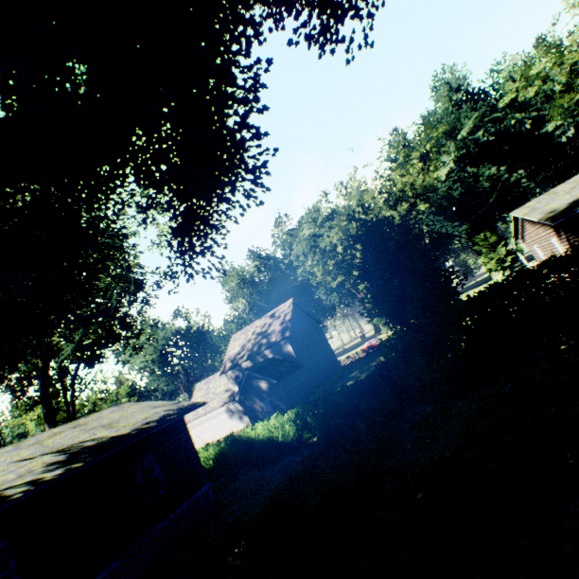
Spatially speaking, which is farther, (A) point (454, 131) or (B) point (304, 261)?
(B) point (304, 261)

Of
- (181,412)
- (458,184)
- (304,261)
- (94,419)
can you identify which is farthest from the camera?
(304,261)

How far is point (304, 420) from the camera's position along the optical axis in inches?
685

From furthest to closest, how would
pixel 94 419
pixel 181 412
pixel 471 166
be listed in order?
pixel 471 166 → pixel 94 419 → pixel 181 412

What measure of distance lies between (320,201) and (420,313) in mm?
28334

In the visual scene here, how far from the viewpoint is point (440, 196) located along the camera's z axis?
176 feet

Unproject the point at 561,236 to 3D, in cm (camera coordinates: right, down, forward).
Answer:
(1788, -343, 2013)

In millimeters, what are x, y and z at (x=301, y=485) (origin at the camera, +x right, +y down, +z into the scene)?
(261, 4426, 6853)

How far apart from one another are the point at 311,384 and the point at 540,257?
24244 millimetres

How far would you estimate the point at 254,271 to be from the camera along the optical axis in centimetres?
7723

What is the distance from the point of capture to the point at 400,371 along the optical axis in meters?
14.9

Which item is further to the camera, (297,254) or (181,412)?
(297,254)

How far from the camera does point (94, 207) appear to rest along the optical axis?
12260 mm

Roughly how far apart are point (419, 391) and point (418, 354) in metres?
1.70

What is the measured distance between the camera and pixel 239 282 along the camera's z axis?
73.5 meters

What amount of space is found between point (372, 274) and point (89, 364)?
22.5 meters

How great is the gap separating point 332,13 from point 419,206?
85.7 feet

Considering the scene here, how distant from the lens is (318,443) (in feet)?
30.5

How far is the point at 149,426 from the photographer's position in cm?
1279

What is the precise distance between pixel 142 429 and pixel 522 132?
74.1 metres

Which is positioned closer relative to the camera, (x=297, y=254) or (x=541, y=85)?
(x=541, y=85)

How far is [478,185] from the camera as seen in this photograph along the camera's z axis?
52.6 metres

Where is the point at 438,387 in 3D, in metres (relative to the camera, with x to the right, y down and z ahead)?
(7.25, 4.79, 14.89)
